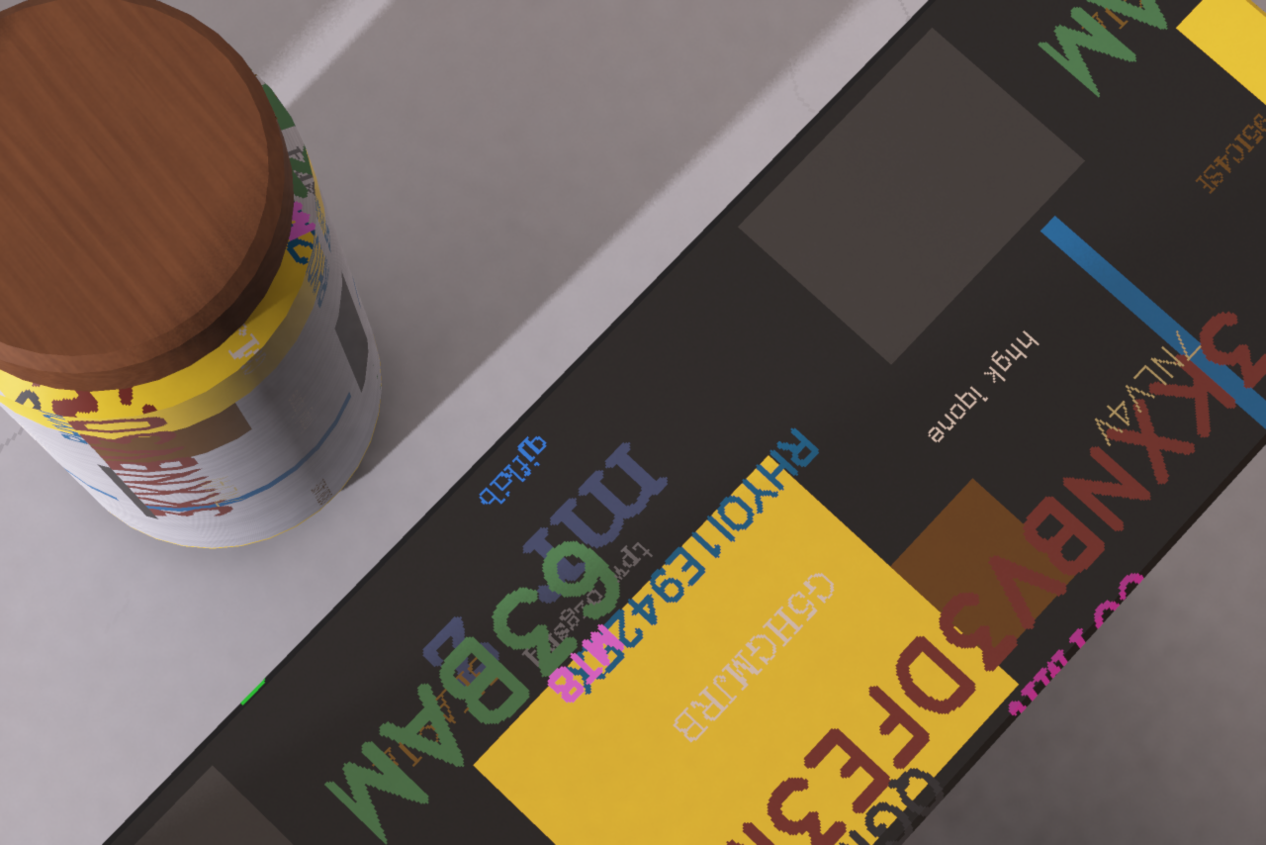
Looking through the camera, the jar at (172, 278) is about 36.7 centimetres away.
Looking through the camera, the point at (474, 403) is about 50.2 centimetres away.
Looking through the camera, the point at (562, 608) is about 27.8 centimetres away.
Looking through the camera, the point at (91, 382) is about 37.1 centimetres away.
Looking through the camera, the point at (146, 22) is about 37.5 centimetres away.
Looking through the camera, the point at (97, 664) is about 49.1 centimetres away.
